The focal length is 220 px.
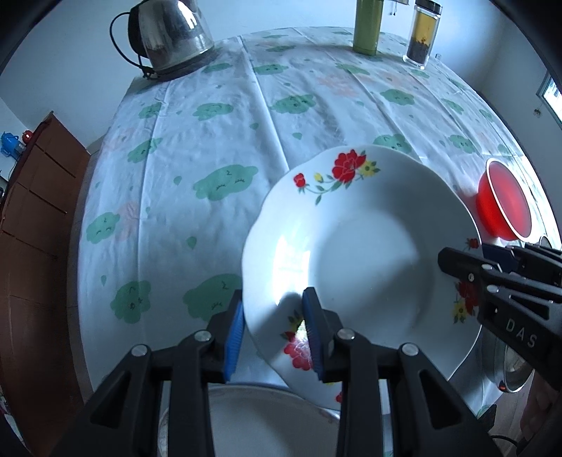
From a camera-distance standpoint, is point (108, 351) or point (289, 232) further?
point (108, 351)

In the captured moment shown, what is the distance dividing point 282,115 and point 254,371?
29.3 cm

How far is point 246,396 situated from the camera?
121 millimetres

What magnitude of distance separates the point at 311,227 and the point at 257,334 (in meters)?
0.074

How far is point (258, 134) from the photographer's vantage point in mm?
241

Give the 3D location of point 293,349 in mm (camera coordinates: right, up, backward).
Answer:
(10, -60, -107)

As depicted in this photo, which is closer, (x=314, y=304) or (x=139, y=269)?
(x=314, y=304)

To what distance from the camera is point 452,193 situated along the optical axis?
120 mm

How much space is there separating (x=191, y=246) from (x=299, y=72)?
0.338 metres

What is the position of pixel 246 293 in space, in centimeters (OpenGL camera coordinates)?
(-1.5, -2.8, -10.9)

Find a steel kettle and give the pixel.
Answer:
(172, 35)

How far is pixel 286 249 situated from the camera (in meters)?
0.129

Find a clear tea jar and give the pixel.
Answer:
[421, 35]

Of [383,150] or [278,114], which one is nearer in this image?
[383,150]

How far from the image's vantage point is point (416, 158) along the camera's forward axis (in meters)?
0.213

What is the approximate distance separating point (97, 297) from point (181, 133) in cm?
24.9

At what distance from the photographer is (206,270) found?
0.191 meters

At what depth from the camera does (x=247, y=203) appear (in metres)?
0.209

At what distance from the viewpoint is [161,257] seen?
0.200 m

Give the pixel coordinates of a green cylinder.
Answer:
[367, 27]
